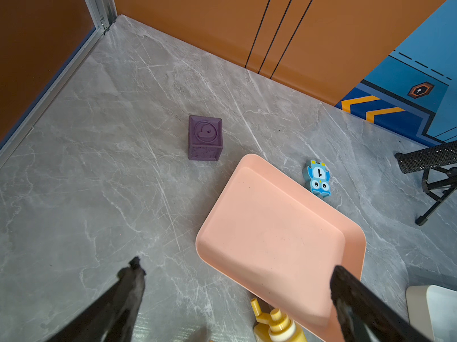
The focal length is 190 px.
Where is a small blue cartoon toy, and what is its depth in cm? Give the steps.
Location: (314, 172)
Edges: (304, 179), (329, 178)
Size in the image = sqrt((329 - 304)^2 + (179 - 178)^2) = 25 px
Actual size: about 5.3 cm
Depth = focal length * actual size / size in the image = 190 * 5.3 / 25 = 40.3 cm
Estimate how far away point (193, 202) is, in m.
0.324
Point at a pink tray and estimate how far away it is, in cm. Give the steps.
Location: (274, 238)
Edges: (260, 297), (324, 201)
Size in the image = sqrt((324 - 260)^2 + (297 - 201)^2) = 115 px
Actual size: about 19.0 cm
Depth = focal length * actual size / size in the image = 190 * 19.0 / 115 = 31.4 cm
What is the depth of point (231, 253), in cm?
31.2
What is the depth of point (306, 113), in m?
0.476
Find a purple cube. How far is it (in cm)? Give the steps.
Location: (204, 127)
Edges: (188, 138), (222, 138)
Size in the image = 222 - 188 = 34 px
Actual size: about 5.4 cm
Depth = focal length * actual size / size in the image = 190 * 5.4 / 34 = 30.2 cm
